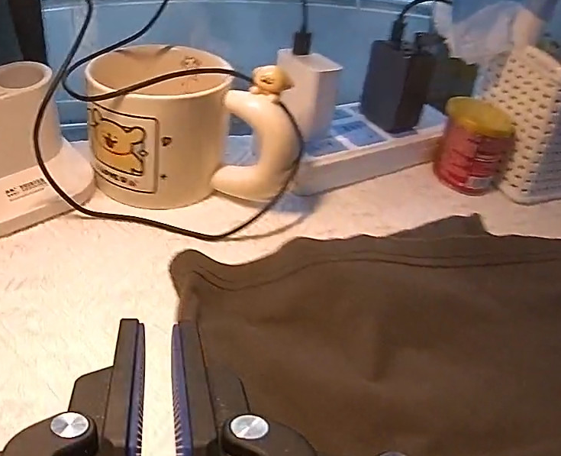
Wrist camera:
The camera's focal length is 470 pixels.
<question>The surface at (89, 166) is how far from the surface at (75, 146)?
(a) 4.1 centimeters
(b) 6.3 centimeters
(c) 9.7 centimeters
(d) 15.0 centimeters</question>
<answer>a</answer>
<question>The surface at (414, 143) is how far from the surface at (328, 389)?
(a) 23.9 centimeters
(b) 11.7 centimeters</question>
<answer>a</answer>
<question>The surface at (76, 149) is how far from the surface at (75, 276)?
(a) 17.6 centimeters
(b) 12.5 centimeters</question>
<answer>b</answer>
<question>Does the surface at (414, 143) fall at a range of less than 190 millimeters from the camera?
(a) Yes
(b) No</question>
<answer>b</answer>
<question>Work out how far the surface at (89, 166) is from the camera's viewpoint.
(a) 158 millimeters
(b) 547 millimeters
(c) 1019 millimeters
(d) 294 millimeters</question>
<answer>d</answer>
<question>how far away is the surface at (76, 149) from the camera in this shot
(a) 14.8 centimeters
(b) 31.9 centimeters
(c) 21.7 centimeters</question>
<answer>b</answer>
